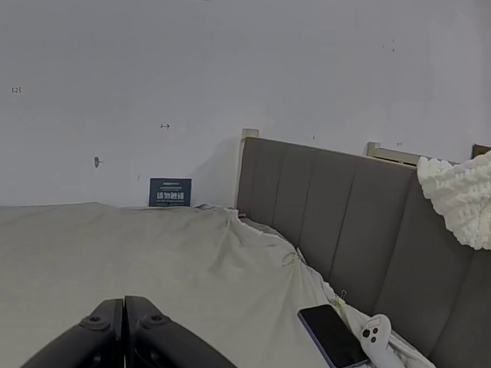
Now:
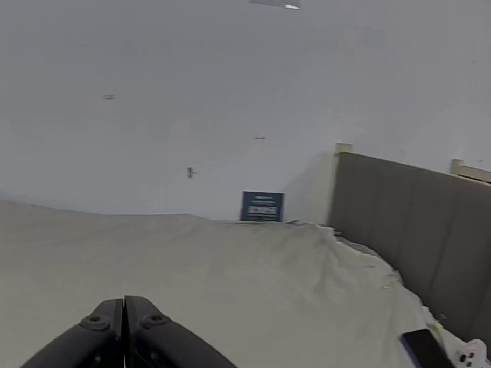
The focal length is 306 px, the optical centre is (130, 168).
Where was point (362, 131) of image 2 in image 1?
[270, 117]
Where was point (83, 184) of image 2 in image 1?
out of view
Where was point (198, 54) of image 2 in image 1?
[103, 46]
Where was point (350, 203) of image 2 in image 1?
[254, 186]
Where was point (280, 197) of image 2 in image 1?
[188, 182]
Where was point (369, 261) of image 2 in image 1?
[270, 240]
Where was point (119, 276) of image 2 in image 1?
[18, 263]
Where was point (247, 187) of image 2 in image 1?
[154, 174]
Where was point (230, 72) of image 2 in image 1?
[135, 63]
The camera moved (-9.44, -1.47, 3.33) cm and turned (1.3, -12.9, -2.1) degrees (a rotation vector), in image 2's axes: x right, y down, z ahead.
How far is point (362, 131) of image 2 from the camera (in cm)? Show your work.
Match in image 1: (270, 117)
Lens distortion: too large to triangulate
Depth ≈ 106.0 cm
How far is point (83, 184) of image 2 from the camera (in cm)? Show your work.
Match in image 1: out of view, so can't triangulate
Depth ≈ 127.0 cm
